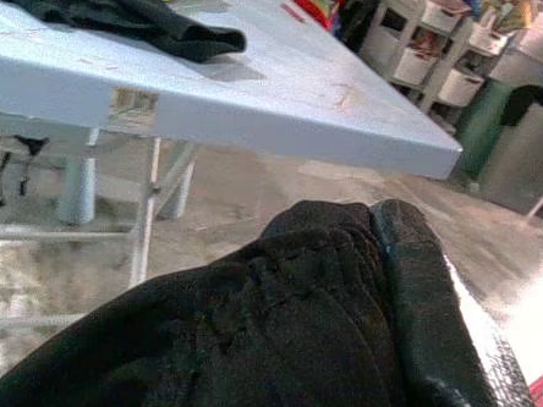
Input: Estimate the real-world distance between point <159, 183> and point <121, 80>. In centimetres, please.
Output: Roughly 59.0 centimetres.
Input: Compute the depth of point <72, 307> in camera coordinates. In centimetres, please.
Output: 108.5 centimetres from the camera.
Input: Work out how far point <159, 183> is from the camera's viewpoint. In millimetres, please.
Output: 964 millimetres from the camera.
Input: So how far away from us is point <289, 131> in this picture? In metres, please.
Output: Roughly 0.477 metres.
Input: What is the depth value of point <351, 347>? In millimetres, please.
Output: That's 61 millimetres.
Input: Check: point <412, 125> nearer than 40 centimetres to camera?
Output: No.
